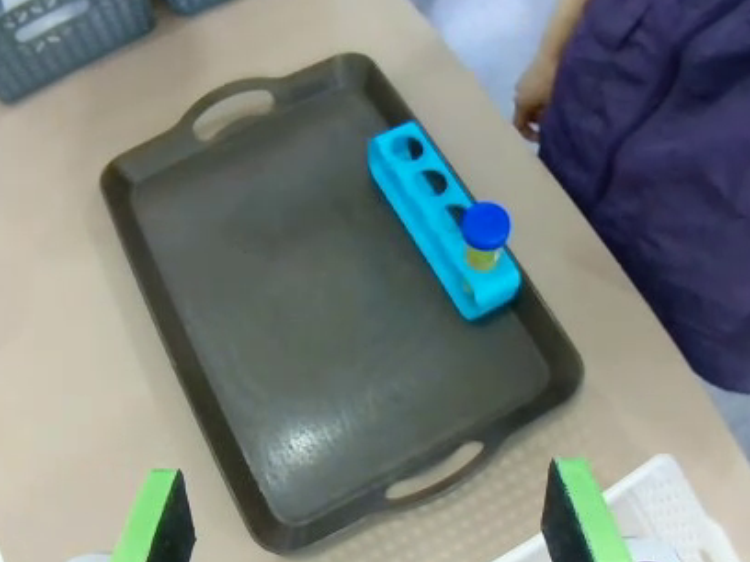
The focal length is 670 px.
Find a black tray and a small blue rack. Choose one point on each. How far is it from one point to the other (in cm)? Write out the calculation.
Black tray: at (333, 373), depth ~ 53.4 cm
Small blue rack: at (423, 190), depth ~ 53.2 cm
Offset across the image ~ 16.4 cm
Depth offset = 53.4 - 53.2 = 0.2 cm
Straight-line distance = sqrt(offset across the image**2 + depth offset**2) = sqrt(16.4**2 + 0.2**2) = 16.4 cm
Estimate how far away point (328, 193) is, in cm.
59.7
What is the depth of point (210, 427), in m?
0.50
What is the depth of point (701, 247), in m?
0.53
